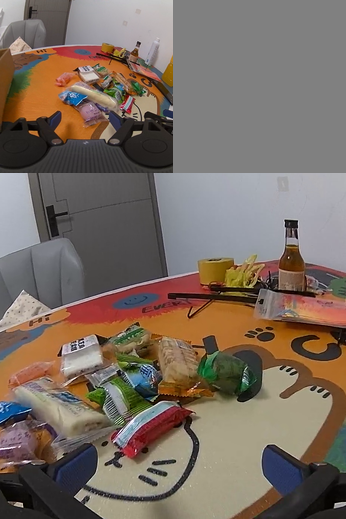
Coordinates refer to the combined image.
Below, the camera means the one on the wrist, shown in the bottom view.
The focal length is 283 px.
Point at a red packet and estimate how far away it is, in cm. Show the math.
Pixel: (151, 428)
Opposite edges: (119, 448), (178, 405)
Apparent span = √((178 - 119)² + (448 - 405)²) = 73 px
True span ≈ 6.3 cm
Distance from the camera = focal length × true span / apparent span = 283 × 6.3 / 73 = 24.4 cm
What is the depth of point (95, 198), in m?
1.629
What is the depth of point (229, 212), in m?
1.080
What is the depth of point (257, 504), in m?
0.172
